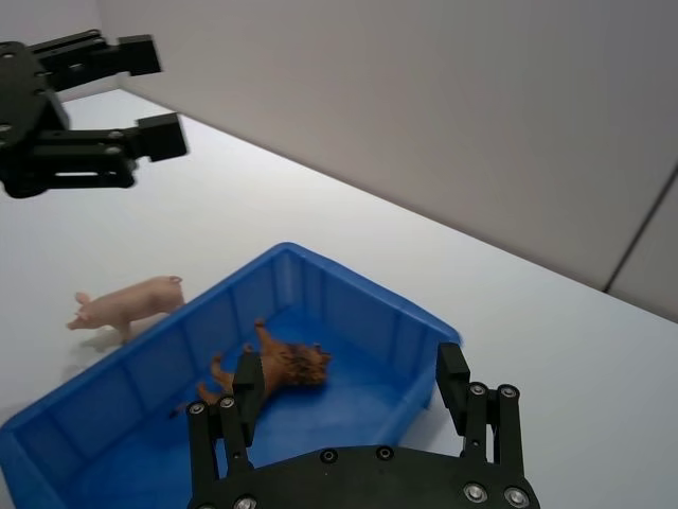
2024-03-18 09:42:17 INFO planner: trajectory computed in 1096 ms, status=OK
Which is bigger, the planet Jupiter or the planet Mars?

Jupiter is much bigger than Mars.

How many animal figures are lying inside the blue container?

There is one animal figure inside the blue container.

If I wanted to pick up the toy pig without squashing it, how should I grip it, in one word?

Gently

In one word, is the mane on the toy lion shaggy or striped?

Shaggy

From where this photo was taken, how far away is the pale pink doll @ 127,305, in m? Reply in plain English.

0.356 m from the camera.

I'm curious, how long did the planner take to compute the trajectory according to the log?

The planner took 1096 ms to compute the trajectory.

